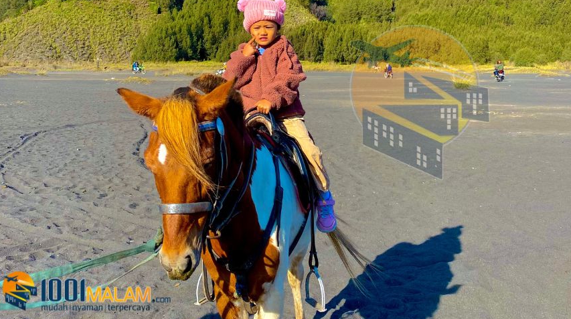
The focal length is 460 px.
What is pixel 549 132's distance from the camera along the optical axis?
47.6ft

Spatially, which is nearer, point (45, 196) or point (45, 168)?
point (45, 196)

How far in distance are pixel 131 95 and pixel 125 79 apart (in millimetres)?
38511

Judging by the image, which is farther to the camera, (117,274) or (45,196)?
(45,196)

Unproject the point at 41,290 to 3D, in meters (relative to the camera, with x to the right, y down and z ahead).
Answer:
(-2.46, 1.32, 4.60)

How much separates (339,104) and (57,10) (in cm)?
6922

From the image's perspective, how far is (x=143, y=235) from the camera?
611 cm

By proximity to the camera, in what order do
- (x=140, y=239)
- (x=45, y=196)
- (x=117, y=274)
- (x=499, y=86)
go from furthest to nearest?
(x=499, y=86)
(x=45, y=196)
(x=140, y=239)
(x=117, y=274)

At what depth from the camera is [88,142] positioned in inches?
469

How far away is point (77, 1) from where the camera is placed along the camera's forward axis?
7690 centimetres

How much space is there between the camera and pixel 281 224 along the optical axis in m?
2.69

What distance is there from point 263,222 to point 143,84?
109 feet

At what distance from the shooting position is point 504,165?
414 inches

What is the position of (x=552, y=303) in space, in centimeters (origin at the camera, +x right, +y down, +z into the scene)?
(266, 143, 458)

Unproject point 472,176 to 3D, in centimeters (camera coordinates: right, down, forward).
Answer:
(396, 36, 974)

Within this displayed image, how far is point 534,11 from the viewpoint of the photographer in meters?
76.0

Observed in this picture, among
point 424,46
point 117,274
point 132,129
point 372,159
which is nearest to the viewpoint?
point 117,274

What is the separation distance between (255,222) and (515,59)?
64.7 meters

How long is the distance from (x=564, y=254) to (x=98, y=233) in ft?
19.7

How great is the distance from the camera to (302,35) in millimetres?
62173

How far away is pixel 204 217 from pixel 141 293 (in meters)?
3.07

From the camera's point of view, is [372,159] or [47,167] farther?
[372,159]

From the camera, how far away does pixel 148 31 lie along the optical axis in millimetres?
67619
